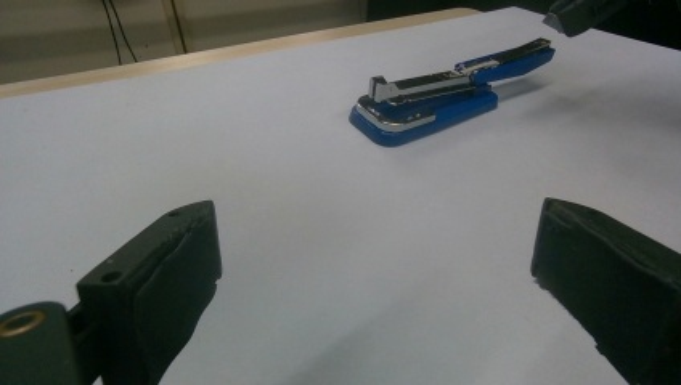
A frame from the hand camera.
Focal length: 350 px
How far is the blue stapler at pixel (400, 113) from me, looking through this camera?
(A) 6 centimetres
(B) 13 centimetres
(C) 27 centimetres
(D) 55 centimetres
C
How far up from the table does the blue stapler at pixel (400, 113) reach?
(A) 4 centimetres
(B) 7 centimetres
A
